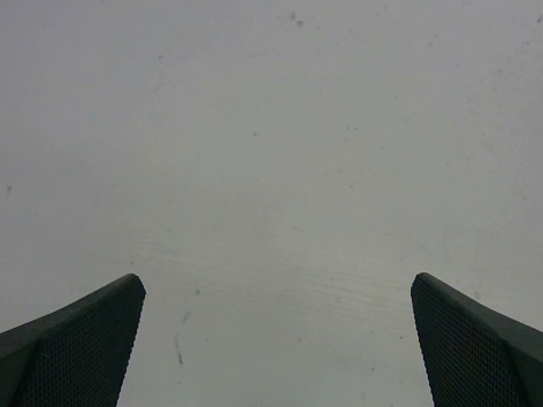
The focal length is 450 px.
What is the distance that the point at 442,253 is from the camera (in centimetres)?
38.5

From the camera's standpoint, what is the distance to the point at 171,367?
354 millimetres

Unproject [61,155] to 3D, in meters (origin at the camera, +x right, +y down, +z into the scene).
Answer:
(-0.189, -0.042, 0.416)

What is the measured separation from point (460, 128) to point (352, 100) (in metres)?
0.107

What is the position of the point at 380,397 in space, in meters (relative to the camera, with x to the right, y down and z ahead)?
(0.087, 0.156, 0.345)

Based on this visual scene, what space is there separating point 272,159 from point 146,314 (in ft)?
0.570

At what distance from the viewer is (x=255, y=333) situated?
0.363 meters

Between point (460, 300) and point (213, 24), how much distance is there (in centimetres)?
42.0

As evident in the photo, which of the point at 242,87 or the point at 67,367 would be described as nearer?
the point at 67,367

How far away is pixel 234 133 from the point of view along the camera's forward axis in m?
0.424

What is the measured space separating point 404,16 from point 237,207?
0.269 metres

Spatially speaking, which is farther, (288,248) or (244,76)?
(244,76)

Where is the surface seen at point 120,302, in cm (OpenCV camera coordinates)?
(-4.5, 3.0, 13.5)

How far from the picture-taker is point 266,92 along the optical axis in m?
0.439

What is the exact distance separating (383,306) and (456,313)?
27.4cm

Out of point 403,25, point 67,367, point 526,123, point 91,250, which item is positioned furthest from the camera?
point 403,25

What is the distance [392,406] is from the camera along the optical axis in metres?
0.343

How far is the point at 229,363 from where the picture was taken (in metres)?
0.355

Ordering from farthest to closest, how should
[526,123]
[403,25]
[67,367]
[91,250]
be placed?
[403,25] > [526,123] > [91,250] > [67,367]

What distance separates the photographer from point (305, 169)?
41.2 cm

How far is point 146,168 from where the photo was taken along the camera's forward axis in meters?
0.412

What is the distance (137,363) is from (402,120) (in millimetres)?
320

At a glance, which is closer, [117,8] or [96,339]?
[96,339]
